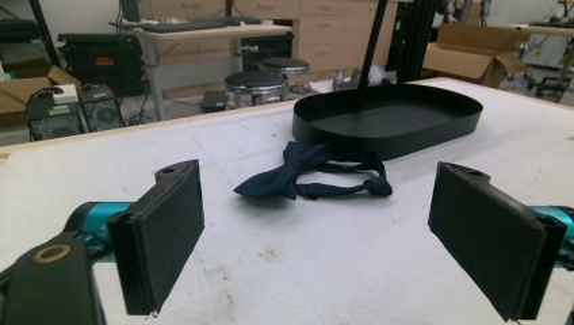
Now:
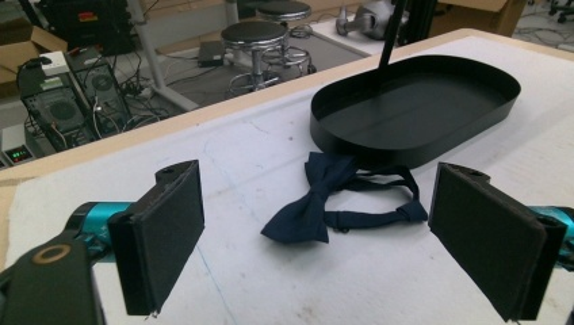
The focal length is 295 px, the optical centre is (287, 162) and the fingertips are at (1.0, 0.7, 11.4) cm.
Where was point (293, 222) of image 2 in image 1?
[265, 184]
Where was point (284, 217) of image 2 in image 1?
[257, 180]
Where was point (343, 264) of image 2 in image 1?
[308, 221]
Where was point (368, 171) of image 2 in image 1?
[341, 155]
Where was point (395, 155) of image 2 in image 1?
[367, 143]
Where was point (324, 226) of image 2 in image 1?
[293, 188]
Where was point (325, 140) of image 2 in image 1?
[304, 133]
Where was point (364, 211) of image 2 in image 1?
[334, 185]
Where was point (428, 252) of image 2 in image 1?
[390, 218]
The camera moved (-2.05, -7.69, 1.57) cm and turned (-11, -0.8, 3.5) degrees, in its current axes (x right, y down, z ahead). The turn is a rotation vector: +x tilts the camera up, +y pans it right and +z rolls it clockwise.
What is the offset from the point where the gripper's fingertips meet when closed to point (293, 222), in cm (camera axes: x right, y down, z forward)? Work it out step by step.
In image 1: (265, 184)
Lens distortion: small
With the camera's turn undone = (265, 184) rotated by (11, 0.8, -3.5) degrees = (269, 128)
Shift in y = 128 − 222 = -94 px
Pixels from centre = 128 − 162 = -34 px
Depth = (focal length × move down − pixels from centre × move ahead) / shift = (295 × (-7.69) − (-34) × 1.57) / (-94) = (-2268.55 − (-53.38)) / (-94) = -2215.17 / (-94) = 23.6 cm
Right of the camera = (x − centre x) × depth / focal length = (293 − 287) × 23.6 / 295 = 0.5 cm
Down from the camera = (y − centre y) × depth / focal length = (222 − 162) × 23.6 / 295 = 4.8 cm
Offset = (right, down, depth) − fingertips = (0.5, 4.8, 23.6) − (1.0, 0.7, 11.4) = (-0.5, 4.1, 12.2) cm
If I closed now, would that point be between the fingertips? no
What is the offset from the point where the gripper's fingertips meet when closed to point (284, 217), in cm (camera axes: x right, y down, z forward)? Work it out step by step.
In image 1: (257, 180)
Lens distortion: small
With the camera's turn undone = (257, 180) rotated by (11, 0.8, -3.5) degrees = (260, 125)
Shift in y = 125 − 217 = -92 px
Pixels from centre = 125 − 162 = -37 px
Depth = (focal length × move down − pixels from centre × move ahead) / shift = (295 × (-7.69) − (-37) × 1.57) / (-92) = (-2268.55 − (-58.09)) / (-92) = -2210.46 / (-92) = 24.0 cm
Right of the camera = (x − centre x) × depth / focal length = (284 − 287) × 24.0 / 295 = -0.2 cm
Down from the camera = (y − centre y) × depth / focal length = (217 − 162) × 24.0 / 295 = 4.5 cm
Offset = (right, down, depth) − fingertips = (-0.2, 4.5, 24.0) − (1.0, 0.7, 11.4) = (-1.2, 3.8, 12.6) cm
If I closed now, would that point be between the fingertips? no
